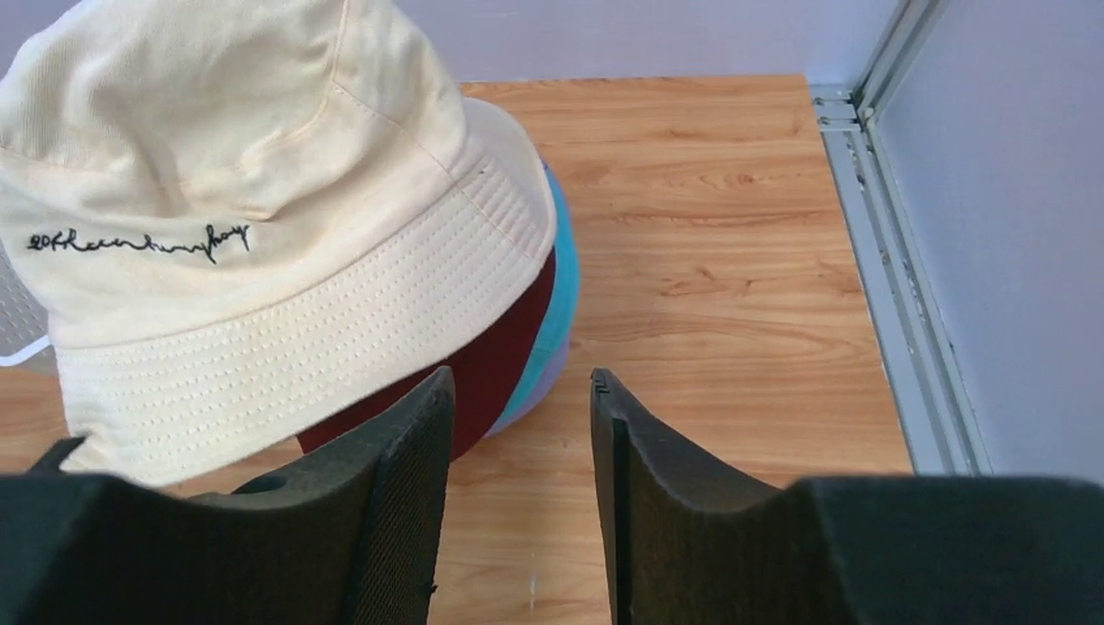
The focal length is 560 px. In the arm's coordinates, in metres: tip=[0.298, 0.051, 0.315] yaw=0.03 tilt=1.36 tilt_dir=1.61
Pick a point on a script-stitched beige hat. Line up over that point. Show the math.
Script-stitched beige hat: pixel (277, 211)
Going straight down, the gripper lands at: (559, 530)
Gap right in the image ≈ -0.110 m
Gap up in the image ≈ 0.094 m
Image right, in the arm's axes = (cos(yaw), sin(yaw)) = (cos(0.03), sin(0.03)) = (1.000, 0.030)
Image up, in the arm's axes = (-sin(yaw), cos(yaw)) = (-0.030, 1.000)
Move = gap right × image right + gap up × image up = -0.110 × (1.000, 0.030) + 0.094 × (-0.030, 1.000) = (-0.113, 0.091) m
New position = tip + move = (0.298, 0.051) + (-0.113, 0.091) = (0.185, 0.142) m
Distance to move = √((-0.113)² + 0.091²) = 0.145 m
Lined up before the move (within 0.02 m)? 0.145 ≥ 0.02, so no
